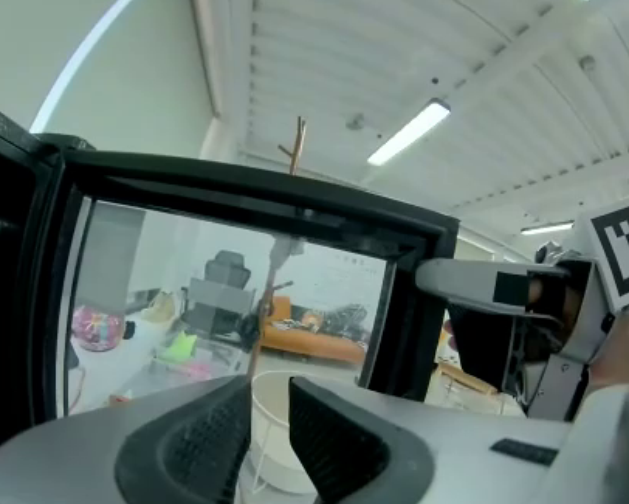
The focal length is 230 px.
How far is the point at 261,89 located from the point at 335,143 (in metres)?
1.24

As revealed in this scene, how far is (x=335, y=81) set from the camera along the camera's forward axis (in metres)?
2.04

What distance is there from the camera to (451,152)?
106.54 inches

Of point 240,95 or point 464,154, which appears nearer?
point 240,95

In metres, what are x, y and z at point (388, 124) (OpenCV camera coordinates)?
(0.874, -1.436, 2.516)

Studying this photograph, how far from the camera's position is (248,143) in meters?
3.25

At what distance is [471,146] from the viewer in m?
2.48

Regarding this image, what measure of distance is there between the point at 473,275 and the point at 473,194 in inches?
167.85

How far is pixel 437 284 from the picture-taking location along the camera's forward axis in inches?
5.61

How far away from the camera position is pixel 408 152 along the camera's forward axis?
9.675 ft

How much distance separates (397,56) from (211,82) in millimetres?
1620

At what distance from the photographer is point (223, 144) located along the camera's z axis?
228.6 cm

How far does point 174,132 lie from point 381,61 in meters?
1.81

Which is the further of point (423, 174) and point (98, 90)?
point (423, 174)

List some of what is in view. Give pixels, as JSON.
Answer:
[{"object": "glass", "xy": [233, 318]}]

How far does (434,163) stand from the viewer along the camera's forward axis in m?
3.03

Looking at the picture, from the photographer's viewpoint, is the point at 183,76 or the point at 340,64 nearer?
the point at 183,76

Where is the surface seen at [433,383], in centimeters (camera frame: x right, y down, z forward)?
(177.5, 186.1, 304.1)
